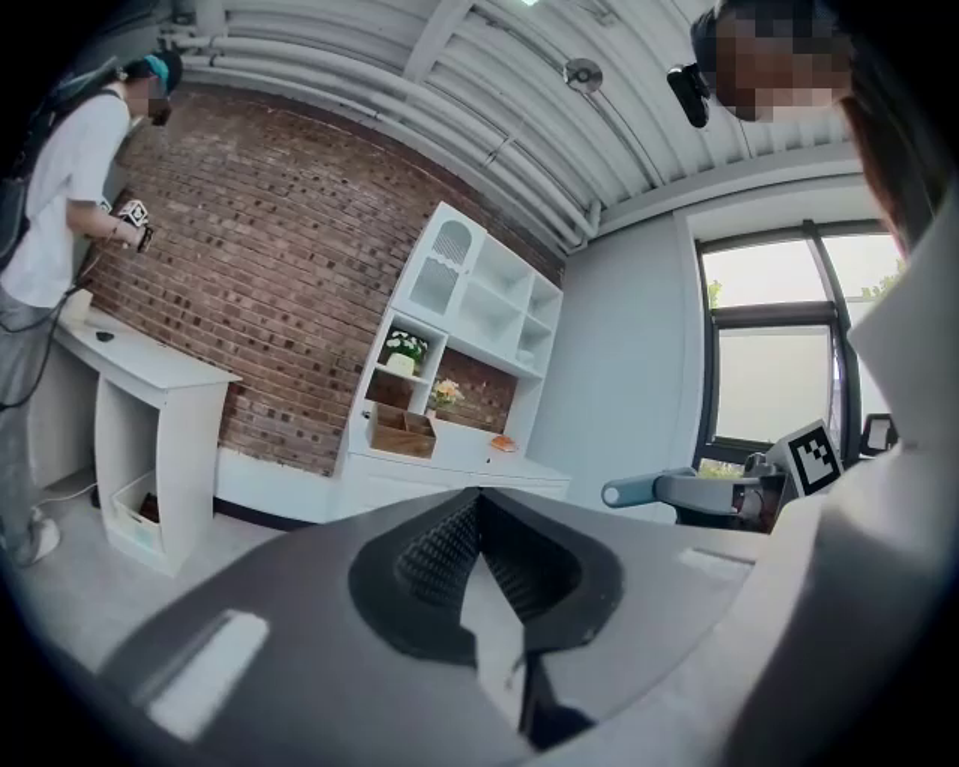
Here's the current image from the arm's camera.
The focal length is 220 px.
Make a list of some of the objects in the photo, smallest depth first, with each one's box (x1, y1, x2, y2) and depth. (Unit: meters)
white cabinet: [336, 455, 471, 518]; 0.563 m
white desk: [330, 401, 569, 521]; 0.566 m
wooden box: [370, 403, 436, 458]; 0.616 m
white cabinet: [471, 475, 568, 500]; 1.007 m
potted plant with white flowers: [385, 330, 429, 376]; 1.008 m
white cabinet: [393, 204, 485, 328]; 1.010 m
white cabinet: [358, 309, 448, 413]; 1.131 m
white cabinet: [448, 235, 562, 379]; 1.402 m

